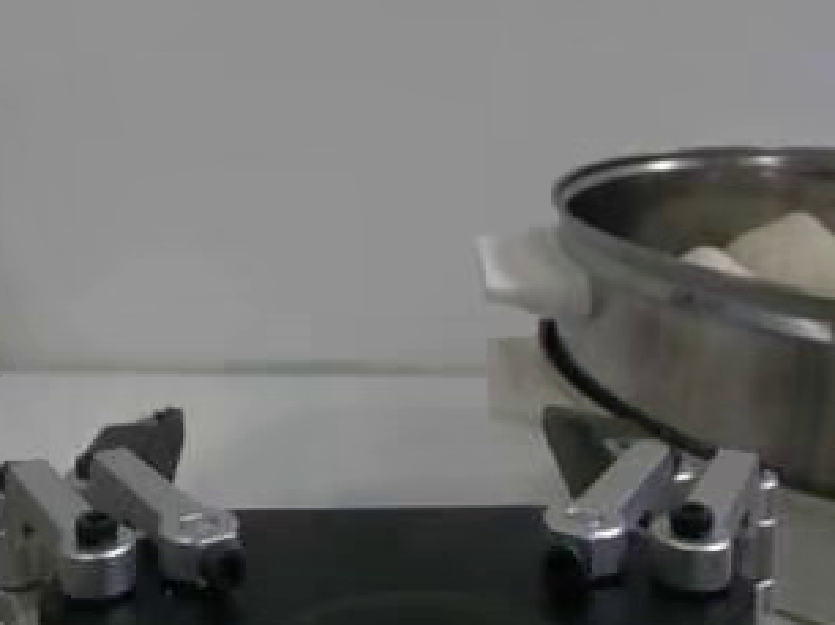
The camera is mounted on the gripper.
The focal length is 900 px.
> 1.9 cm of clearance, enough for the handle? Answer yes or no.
No
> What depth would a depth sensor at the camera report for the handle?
~39.3 cm
